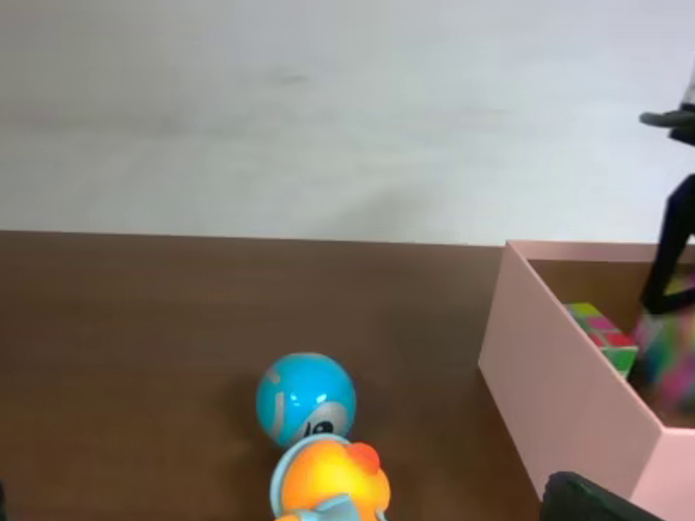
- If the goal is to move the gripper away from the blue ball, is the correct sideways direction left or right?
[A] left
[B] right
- A
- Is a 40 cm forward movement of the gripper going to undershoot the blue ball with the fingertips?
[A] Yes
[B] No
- B
